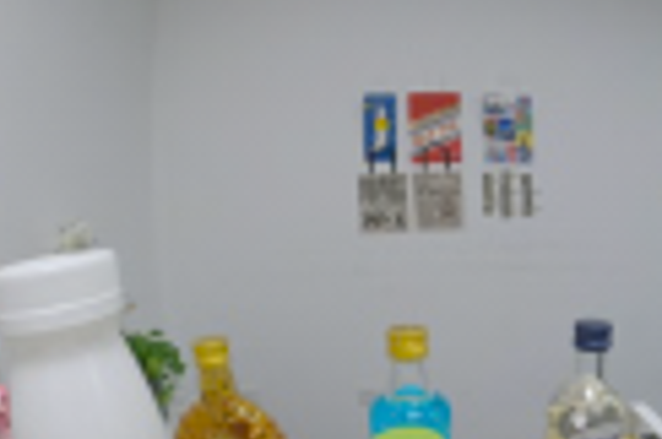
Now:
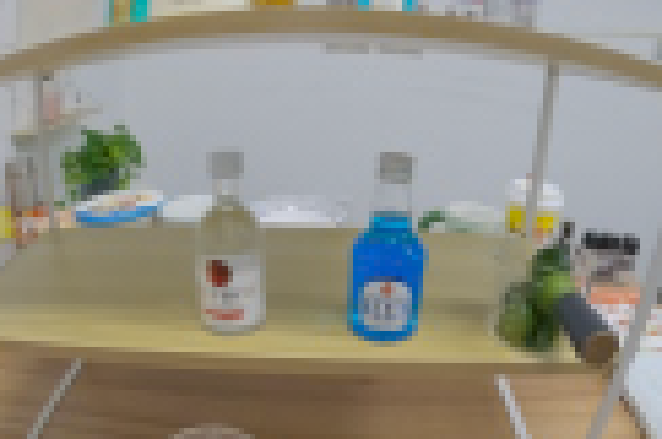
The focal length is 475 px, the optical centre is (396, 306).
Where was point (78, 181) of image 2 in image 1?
hidden
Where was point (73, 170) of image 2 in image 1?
hidden
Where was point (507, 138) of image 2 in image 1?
[557, 302]
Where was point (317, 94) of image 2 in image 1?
[359, 279]
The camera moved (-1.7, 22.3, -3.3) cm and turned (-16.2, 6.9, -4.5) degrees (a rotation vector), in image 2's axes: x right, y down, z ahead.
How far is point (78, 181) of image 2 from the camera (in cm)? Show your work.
Same point in image 1: hidden, so can't triangulate
Depth ≈ 117.3 cm
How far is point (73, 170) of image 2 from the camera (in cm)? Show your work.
Same point in image 1: hidden, so can't triangulate
Depth ≈ 115.0 cm
